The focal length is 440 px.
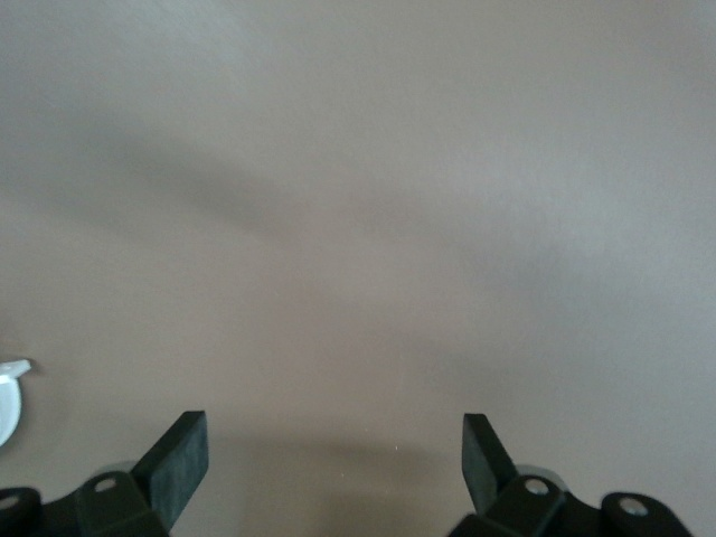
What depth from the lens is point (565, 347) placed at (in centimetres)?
37.7

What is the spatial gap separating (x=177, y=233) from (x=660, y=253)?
38.6cm

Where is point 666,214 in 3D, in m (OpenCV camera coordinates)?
(0.241, -0.047, 0.341)

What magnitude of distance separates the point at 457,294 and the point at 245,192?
0.185 m

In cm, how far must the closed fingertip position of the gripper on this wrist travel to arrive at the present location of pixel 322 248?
19.3

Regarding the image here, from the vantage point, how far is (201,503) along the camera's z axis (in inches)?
16.43

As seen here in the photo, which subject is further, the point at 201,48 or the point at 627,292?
the point at 627,292

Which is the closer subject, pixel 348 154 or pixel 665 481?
pixel 348 154

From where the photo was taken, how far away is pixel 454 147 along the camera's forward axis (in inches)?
12.49

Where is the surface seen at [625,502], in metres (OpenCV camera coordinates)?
(0.060, 0.052, 0.097)

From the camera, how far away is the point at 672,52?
0.302m

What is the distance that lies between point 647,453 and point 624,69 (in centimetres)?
35.4

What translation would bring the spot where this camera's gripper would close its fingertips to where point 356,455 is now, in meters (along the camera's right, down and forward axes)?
(0.005, 0.109, 0.242)

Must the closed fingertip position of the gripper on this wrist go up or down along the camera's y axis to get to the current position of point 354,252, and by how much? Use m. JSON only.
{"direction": "up", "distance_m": 0.079}

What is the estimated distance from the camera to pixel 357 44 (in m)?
0.292

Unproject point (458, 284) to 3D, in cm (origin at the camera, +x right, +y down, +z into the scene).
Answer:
(7.8, 0.9, 35.3)

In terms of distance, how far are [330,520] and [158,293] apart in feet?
0.919

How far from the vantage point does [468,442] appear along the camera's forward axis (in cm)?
14.3

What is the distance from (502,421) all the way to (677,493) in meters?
0.214

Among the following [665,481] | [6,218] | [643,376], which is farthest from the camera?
[665,481]

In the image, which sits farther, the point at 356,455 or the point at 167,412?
the point at 356,455

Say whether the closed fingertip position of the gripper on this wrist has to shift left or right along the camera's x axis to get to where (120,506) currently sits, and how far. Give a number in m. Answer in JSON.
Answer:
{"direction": "left", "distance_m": 0.044}

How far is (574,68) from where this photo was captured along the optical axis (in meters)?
0.303

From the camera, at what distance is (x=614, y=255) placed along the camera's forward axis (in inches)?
13.80

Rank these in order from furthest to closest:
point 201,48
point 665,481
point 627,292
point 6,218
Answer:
1. point 665,481
2. point 627,292
3. point 6,218
4. point 201,48

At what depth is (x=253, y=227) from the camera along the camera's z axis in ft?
1.085

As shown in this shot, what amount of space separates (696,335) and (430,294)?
0.796 feet
